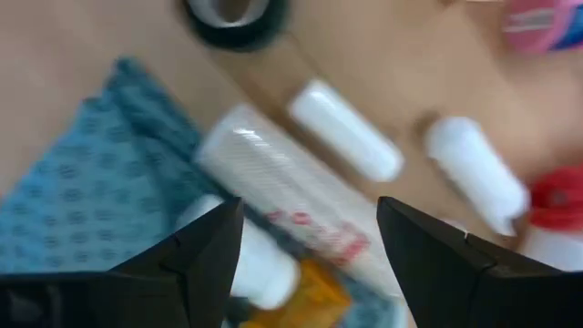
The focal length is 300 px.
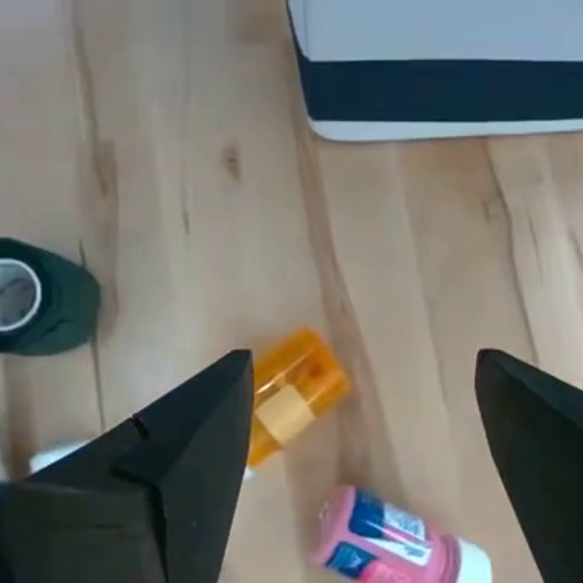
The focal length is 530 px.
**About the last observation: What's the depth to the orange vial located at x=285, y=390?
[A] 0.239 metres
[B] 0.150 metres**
A

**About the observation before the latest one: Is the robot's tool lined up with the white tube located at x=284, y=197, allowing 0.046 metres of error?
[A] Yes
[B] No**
A

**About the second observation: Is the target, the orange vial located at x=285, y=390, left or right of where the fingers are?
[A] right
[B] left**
B

